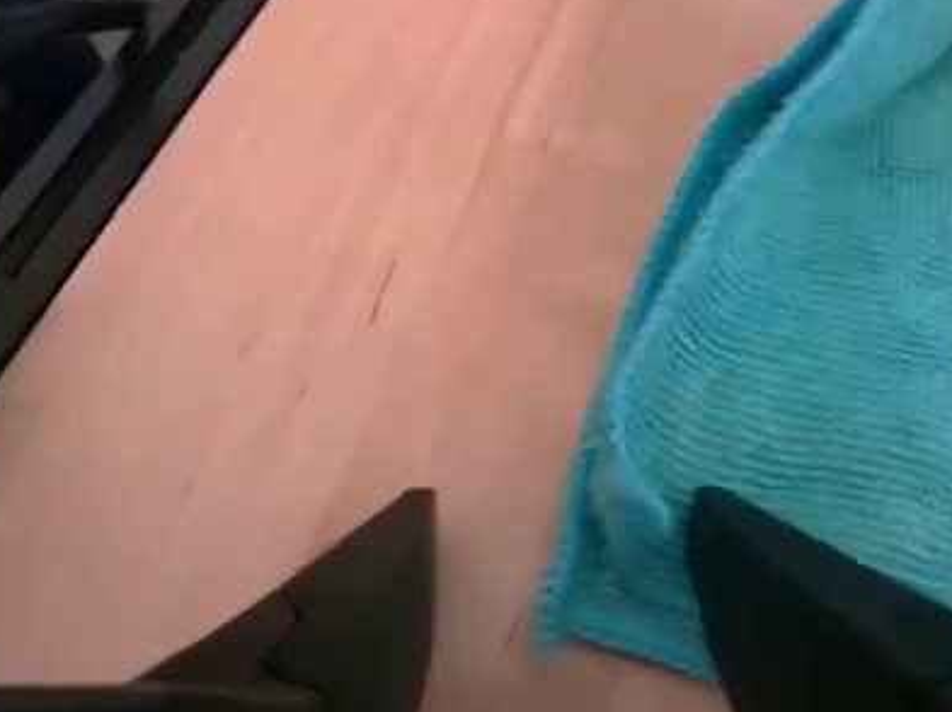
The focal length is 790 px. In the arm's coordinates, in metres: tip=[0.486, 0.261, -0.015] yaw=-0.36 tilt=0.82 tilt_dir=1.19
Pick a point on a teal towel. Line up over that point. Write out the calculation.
Teal towel: at (948, 352)
Where the gripper would land: (580, 517)
Error right in the picture ≈ 0.050 m
Error up in the picture ≈ 0.021 m
Picture right, in the arm's axes = (cos(yaw), sin(yaw)) = (cos(-0.36), sin(-0.36)) = (0.936, -0.352)
Picture up, in the arm's axes = (-sin(yaw), cos(yaw)) = (0.352, 0.936)
Move = error right × picture right + error up × picture up = 0.050 × (0.936, -0.352) + 0.021 × (0.352, 0.936) = (0.054, 0.002) m
New position = tip + move = (0.486, 0.261) + (0.054, 0.002) = (0.540, 0.263) m
Distance to move = √(0.054² + 0.002²) = 0.054 m
Lined up to begin with (within 0.02 m)? 0.054 ≥ 0.02, so no
